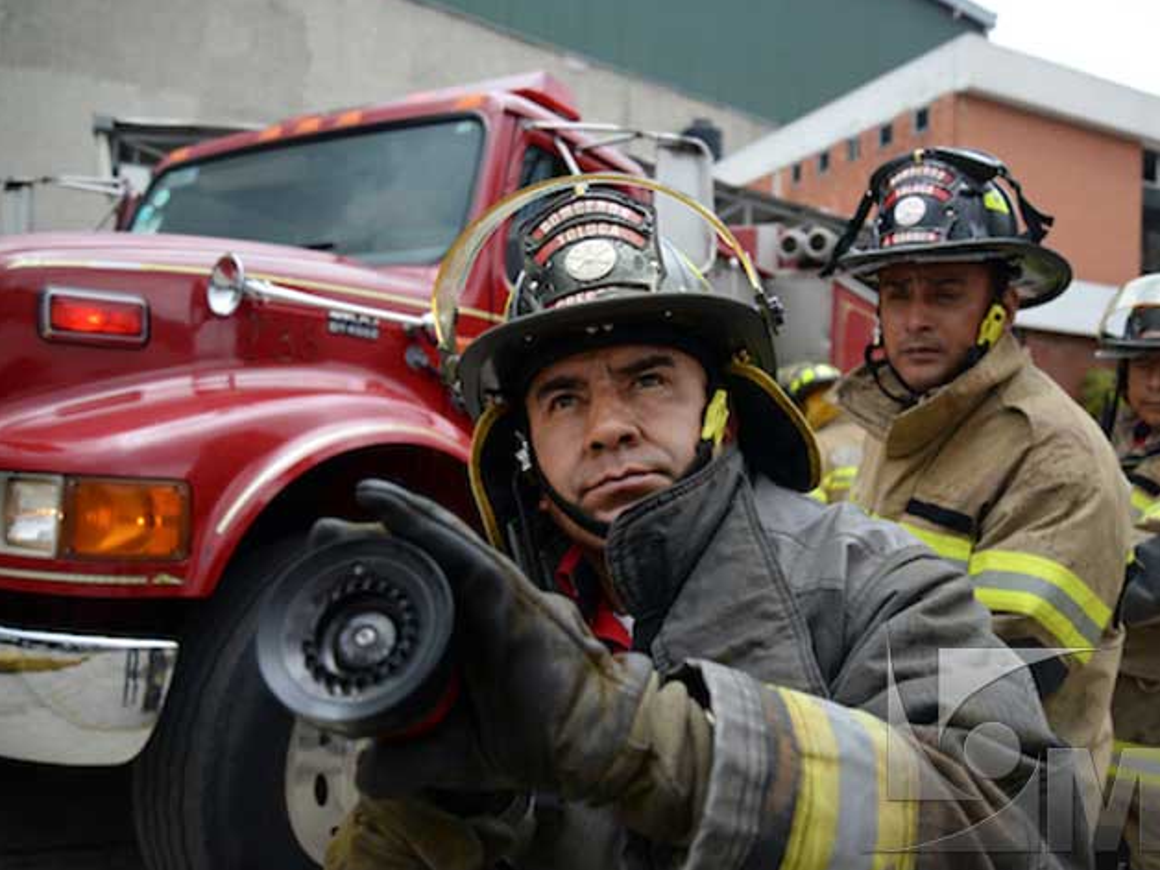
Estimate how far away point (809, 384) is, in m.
5.14
